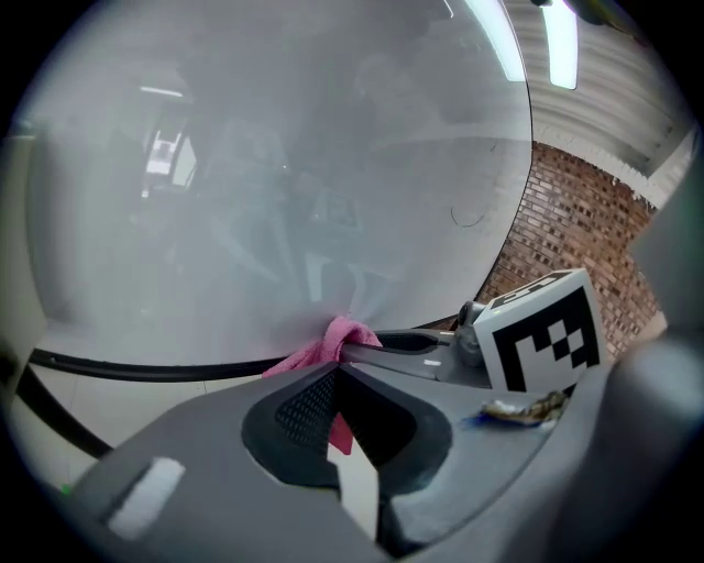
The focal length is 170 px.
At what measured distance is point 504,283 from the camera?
0.95m

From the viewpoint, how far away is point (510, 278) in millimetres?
916
